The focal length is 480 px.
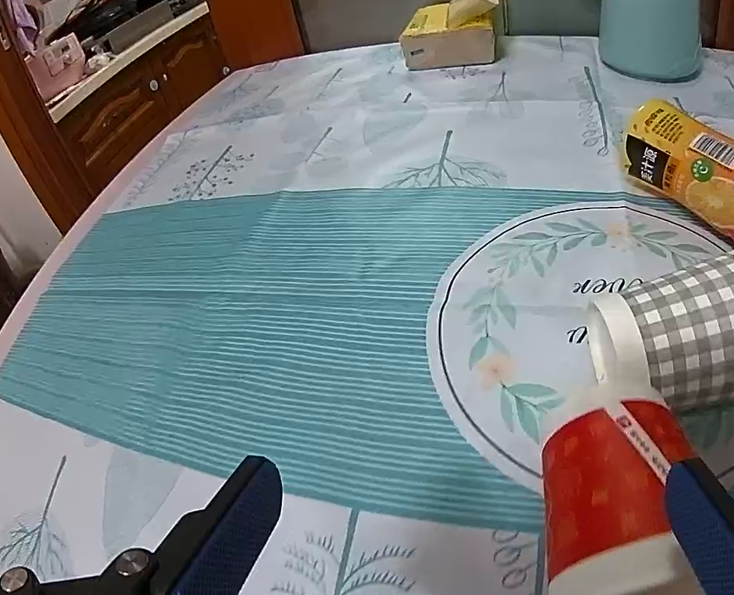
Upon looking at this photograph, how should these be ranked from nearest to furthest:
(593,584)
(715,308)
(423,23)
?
1. (593,584)
2. (715,308)
3. (423,23)

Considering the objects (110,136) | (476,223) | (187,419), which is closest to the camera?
(187,419)

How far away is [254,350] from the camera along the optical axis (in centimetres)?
27.7

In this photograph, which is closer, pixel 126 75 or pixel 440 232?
pixel 440 232

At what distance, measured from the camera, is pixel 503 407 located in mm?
212

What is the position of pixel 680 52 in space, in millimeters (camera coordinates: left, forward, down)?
(-301, 370, -262)

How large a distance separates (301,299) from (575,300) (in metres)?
0.160

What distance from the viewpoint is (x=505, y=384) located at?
0.724 ft

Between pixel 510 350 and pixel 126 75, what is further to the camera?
pixel 126 75

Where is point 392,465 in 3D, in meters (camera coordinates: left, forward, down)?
(-0.010, 0.208, 0.075)

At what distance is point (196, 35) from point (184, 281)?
1.628 metres

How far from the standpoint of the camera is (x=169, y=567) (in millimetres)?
73

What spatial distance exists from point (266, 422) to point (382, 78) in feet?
1.382

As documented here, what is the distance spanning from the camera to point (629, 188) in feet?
0.965

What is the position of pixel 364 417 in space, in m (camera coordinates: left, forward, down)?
(0.002, 0.229, 0.058)

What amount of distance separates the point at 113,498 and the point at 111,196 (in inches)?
15.21

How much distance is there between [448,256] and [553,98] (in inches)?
9.22

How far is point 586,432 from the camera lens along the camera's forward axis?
0.466ft

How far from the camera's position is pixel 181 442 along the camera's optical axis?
9.69 inches

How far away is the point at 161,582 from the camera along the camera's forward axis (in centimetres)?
6.9

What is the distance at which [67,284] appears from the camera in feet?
1.320

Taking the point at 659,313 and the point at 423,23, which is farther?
the point at 423,23

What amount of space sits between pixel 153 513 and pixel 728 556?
250 millimetres
